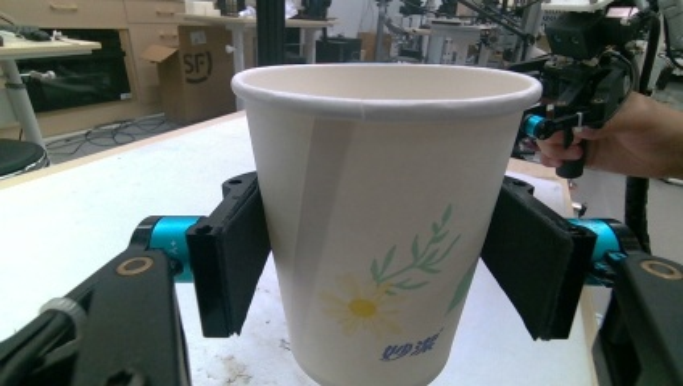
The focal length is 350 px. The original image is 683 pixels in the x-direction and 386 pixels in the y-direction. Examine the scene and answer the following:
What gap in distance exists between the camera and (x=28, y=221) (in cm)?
29.7

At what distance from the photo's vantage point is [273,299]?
237mm

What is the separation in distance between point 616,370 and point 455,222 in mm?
40

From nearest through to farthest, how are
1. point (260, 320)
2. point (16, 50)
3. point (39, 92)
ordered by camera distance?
point (260, 320)
point (16, 50)
point (39, 92)

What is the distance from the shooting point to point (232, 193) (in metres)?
0.088

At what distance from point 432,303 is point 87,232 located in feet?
1.021

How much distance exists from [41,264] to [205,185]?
154mm

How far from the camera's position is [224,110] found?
2.626 m

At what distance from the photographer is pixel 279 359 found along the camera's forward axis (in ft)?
0.647

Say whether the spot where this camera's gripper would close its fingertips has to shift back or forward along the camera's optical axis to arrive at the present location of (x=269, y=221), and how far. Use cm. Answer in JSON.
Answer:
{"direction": "back", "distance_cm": 2.5}

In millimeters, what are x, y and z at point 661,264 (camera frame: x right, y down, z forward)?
(60, 14, 65)

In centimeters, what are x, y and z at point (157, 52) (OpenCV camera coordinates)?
(-121.7, -92.8, 229.0)

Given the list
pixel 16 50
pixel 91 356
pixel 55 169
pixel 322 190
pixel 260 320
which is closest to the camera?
pixel 91 356

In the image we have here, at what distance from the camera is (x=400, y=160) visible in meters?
0.063

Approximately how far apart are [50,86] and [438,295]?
276.7 centimetres

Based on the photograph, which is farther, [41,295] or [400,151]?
[41,295]

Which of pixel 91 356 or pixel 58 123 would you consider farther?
pixel 58 123

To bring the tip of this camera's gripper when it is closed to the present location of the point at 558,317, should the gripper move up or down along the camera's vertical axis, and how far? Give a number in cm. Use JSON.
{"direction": "down", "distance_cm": 2.0}

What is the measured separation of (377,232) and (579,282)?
0.044 meters

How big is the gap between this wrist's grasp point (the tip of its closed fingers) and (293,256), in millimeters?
37

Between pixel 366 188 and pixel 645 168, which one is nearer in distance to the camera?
pixel 366 188

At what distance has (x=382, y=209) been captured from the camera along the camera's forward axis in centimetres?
6.9

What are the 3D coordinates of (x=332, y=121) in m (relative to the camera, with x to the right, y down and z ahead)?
(-0.002, -0.012, 0.061)

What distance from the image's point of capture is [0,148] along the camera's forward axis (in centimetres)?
92.4

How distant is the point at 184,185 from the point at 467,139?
1.185 feet

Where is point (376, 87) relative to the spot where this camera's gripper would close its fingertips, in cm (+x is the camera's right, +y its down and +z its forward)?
(0.2, -4.3, 0.6)

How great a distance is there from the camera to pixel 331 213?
0.072 m
